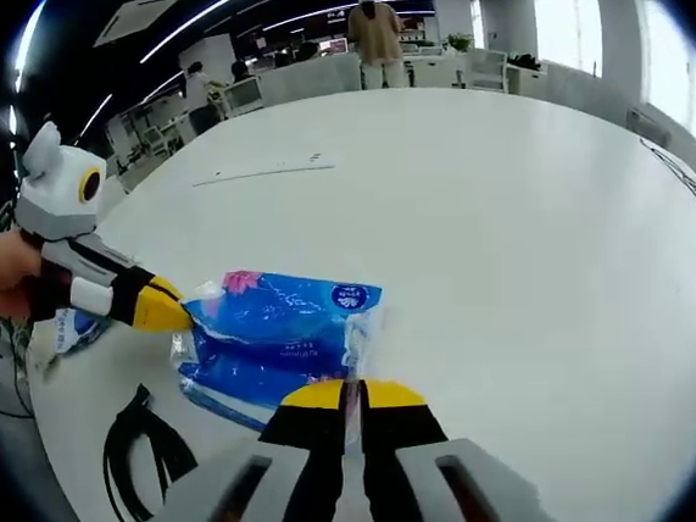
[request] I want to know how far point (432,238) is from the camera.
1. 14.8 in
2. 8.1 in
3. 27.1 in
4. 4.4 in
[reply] 2.
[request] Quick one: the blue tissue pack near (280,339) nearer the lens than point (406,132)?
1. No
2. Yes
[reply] 2.
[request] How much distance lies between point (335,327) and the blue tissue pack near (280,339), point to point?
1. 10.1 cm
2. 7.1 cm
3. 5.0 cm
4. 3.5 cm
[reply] 4.
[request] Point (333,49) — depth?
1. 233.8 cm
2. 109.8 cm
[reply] 1.
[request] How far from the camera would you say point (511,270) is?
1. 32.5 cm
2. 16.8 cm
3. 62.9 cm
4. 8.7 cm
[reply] 2.
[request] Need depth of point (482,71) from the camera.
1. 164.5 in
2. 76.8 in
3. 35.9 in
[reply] 2.
